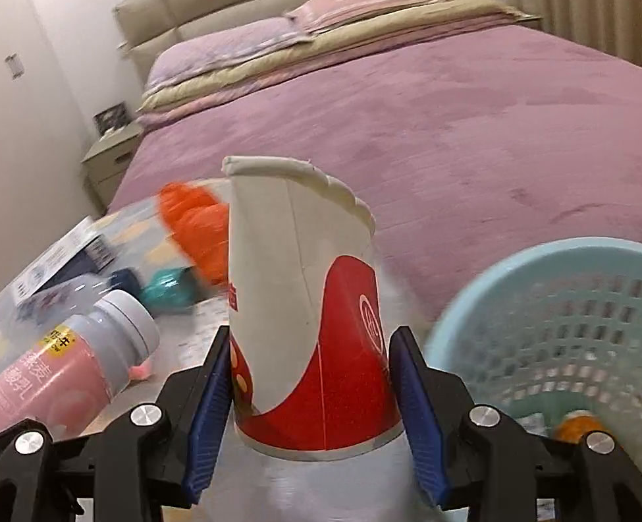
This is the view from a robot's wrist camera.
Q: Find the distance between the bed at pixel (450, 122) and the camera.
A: Approximately 85.1 centimeters.
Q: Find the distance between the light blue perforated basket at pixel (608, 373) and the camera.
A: Approximately 32.6 centimeters.
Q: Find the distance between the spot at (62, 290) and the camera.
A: Approximately 32.0 centimeters.
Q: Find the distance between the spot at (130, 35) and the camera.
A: Approximately 174.4 centimeters.
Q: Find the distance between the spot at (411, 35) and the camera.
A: Approximately 145.8 centimeters.
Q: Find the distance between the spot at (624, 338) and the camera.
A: Approximately 29.7 centimeters.
